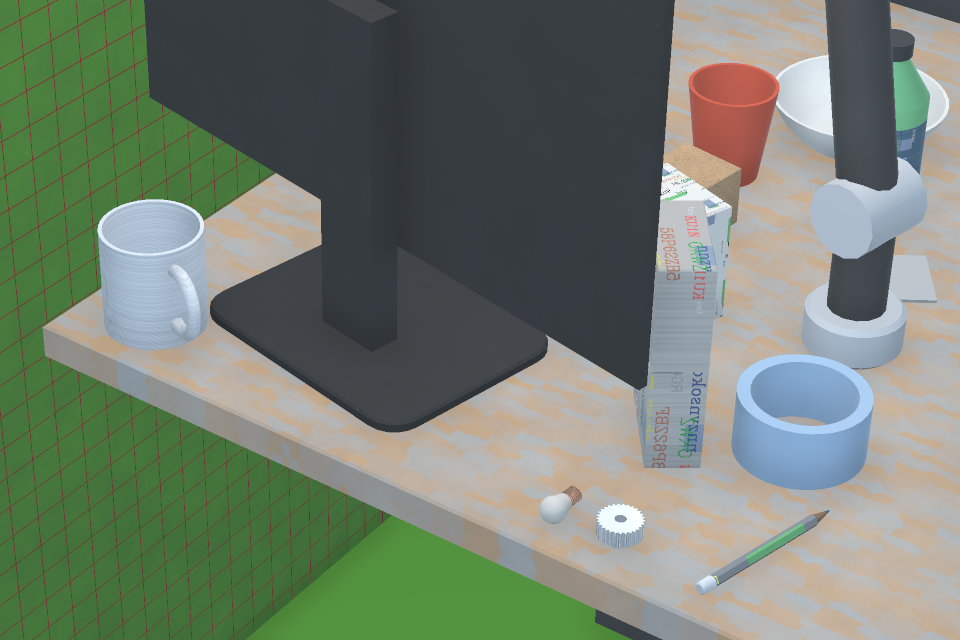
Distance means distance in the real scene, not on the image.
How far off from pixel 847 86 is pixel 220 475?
120.2 cm

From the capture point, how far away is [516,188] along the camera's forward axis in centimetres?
170.7

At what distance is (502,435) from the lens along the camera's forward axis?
1.799m

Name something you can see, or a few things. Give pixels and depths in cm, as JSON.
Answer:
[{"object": "mug", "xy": [153, 274], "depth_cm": 184.0}, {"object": "pencil", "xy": [758, 553], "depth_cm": 168.5}]

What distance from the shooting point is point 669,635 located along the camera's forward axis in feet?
5.446

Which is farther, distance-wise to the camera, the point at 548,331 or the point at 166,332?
the point at 166,332

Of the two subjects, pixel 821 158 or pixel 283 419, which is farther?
pixel 821 158

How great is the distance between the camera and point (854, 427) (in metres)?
1.738

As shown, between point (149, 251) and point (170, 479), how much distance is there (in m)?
0.834

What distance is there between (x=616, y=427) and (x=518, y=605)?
1245 millimetres

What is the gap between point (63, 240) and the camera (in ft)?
7.940

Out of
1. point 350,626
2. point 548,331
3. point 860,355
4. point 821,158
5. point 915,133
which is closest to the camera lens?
point 548,331

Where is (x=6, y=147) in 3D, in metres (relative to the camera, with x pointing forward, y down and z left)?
(2.304, -0.156, 0.429)

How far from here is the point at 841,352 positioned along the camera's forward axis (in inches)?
73.45

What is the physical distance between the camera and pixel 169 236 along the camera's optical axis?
1908 millimetres

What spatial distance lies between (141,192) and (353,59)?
796mm

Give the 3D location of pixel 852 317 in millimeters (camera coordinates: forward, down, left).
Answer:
(1866, -2, -273)

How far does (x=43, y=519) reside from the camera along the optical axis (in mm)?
2547
